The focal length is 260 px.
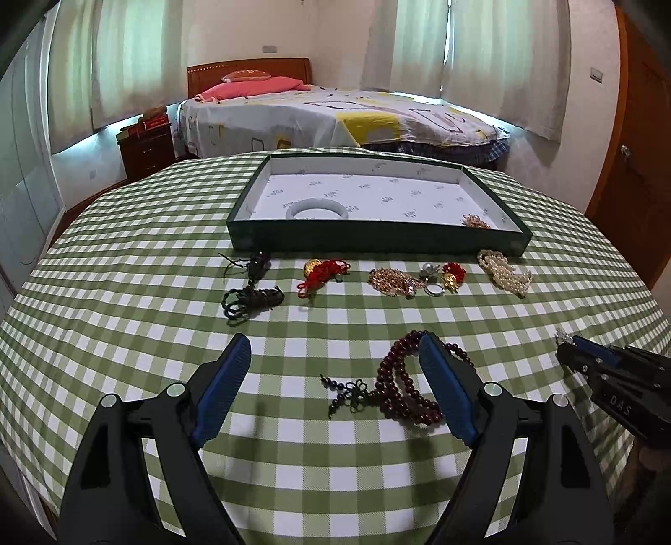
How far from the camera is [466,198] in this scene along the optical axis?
14.36 inches

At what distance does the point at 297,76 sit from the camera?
2.22m

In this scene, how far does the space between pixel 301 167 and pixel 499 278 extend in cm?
32.3

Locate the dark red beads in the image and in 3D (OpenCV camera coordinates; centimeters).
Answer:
(404,387), at (4.1, 7.1, 14.1)

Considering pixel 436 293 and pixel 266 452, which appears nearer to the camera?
pixel 266 452

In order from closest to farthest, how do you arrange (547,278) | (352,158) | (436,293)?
(436,293) → (547,278) → (352,158)

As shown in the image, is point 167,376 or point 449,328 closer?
point 167,376

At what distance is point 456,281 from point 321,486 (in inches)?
7.72

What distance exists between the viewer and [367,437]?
0.12 metres

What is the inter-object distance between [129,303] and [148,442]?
0.439ft

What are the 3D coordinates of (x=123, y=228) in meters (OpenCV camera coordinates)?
(-0.312, -0.062, 0.280)

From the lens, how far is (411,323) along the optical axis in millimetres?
187

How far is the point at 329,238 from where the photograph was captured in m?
0.23

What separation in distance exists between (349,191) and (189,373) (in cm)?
29.4

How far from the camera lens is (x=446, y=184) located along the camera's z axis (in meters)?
0.40

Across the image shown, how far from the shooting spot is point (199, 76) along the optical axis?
1579 millimetres

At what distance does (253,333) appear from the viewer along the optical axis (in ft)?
0.57

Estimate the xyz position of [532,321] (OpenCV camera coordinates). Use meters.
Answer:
(0.182, 0.047, 0.186)
